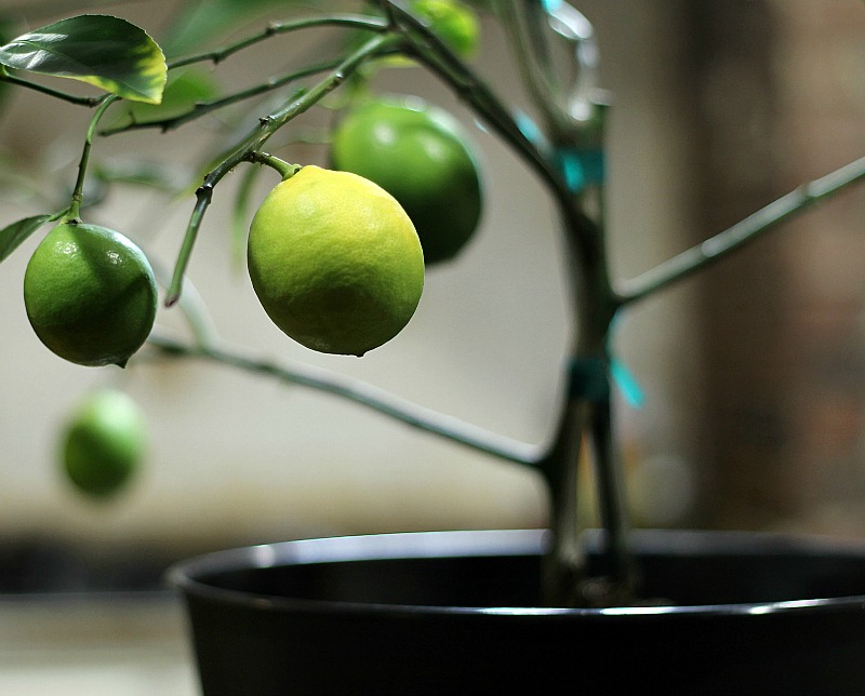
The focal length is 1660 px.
> how wide would u say the unripe green lemon at (334, 261) is
2.2 in
> need width of the lemon fruit stem at (261, 138)
0.2 in
> How far does the green leaf at (171, 98) sit from the unripe green lemon at (334, 261)?
13.1 in
> How far does the camera sit from the unripe green lemon at (334, 261)?
19.0 in
